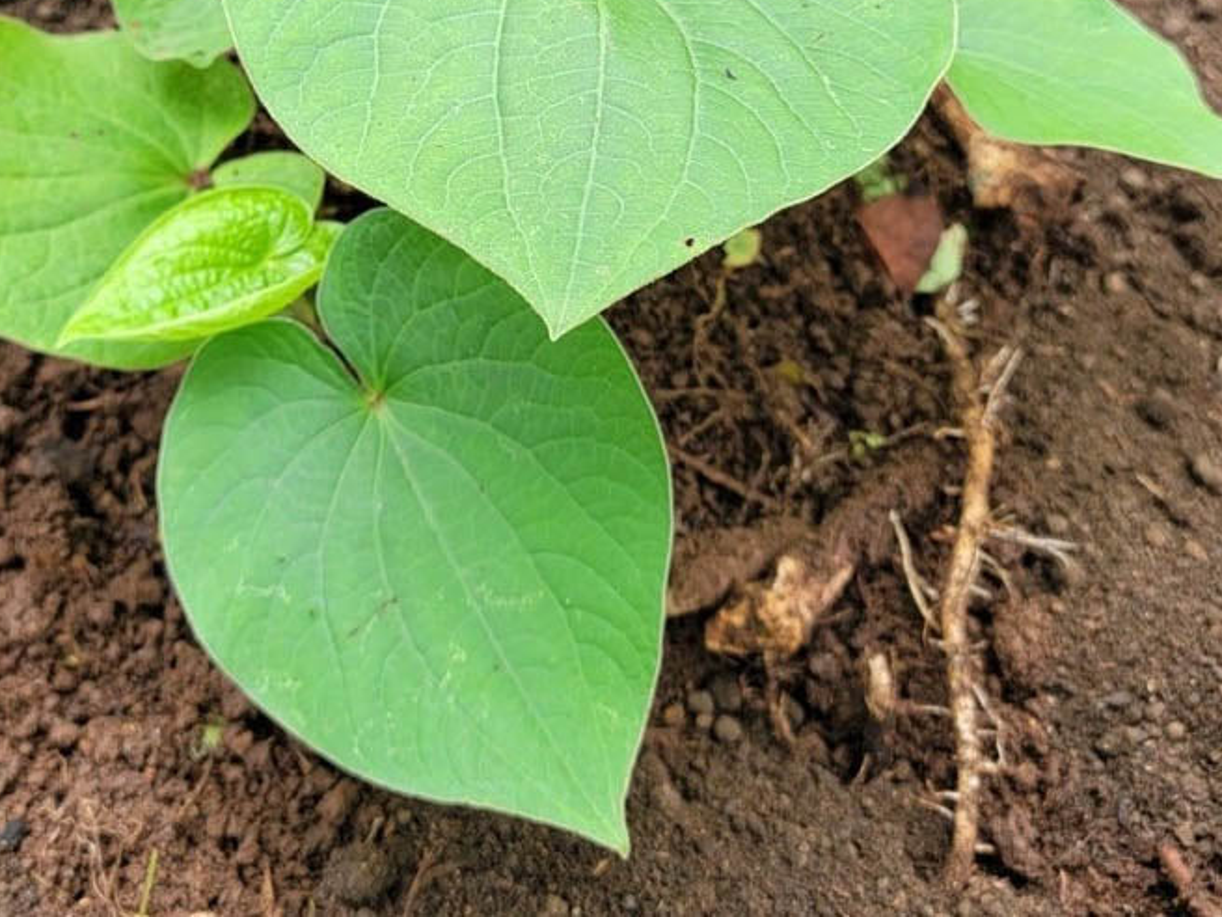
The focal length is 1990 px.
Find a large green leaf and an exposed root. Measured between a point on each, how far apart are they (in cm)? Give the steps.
Large green leaf: at (567, 8), depth ~ 36.4 cm
Exposed root: at (965, 582), depth ~ 44.3 cm
Offset across the image ~ 14.8 cm
Depth offset = 44.3 - 36.4 = 7.9 cm
Straight-line distance = sqrt(offset across the image**2 + depth offset**2) = sqrt(14.8**2 + 7.9**2) = 16.8 cm
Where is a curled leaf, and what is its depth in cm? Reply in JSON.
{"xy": [209, 269], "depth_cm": 41.3}
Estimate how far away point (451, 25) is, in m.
0.360
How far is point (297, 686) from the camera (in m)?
0.386
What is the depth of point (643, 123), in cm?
34.6
